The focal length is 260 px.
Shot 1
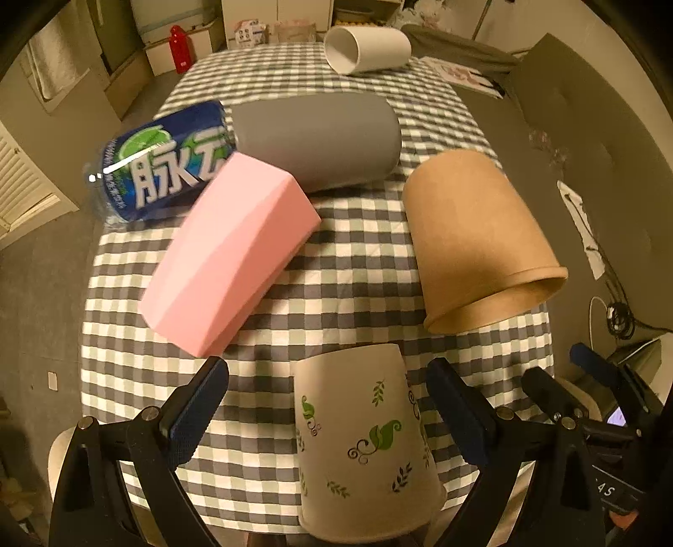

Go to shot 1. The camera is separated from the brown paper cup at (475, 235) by 99 mm.
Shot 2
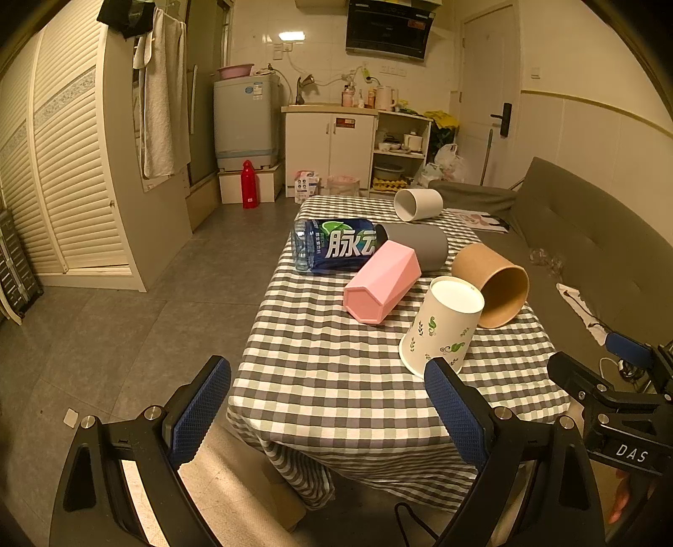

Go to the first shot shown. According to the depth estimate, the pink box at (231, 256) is 108 mm from the camera.
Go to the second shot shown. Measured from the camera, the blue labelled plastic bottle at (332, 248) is 330 mm away.
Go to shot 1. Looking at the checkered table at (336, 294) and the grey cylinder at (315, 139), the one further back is the checkered table.
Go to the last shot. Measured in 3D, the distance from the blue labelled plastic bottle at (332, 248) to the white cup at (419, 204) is 274 mm.
